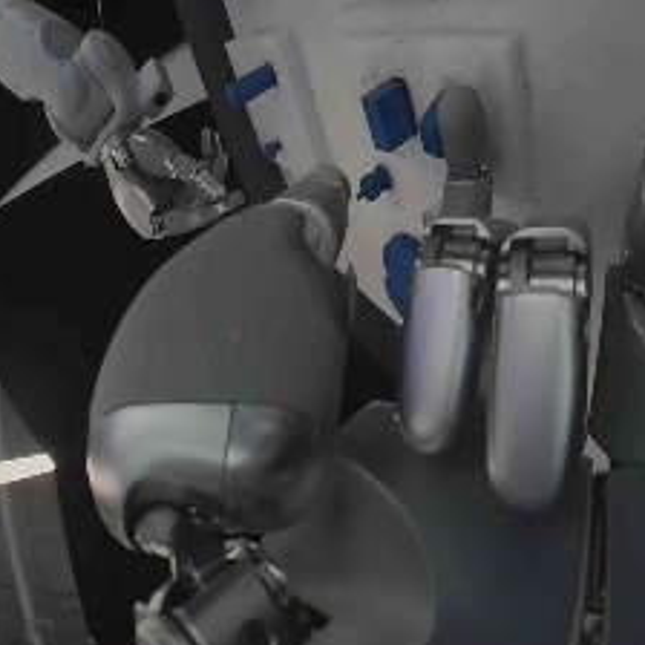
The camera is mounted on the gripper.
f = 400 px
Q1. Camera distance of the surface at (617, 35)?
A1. ~0.071 m.

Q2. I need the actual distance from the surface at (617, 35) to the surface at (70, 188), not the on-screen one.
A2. ~1.375 m.

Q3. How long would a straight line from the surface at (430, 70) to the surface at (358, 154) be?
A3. ~0.107 m.

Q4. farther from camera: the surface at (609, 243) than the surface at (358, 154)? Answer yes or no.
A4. No.

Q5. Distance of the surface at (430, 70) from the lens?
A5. ~0.130 m.

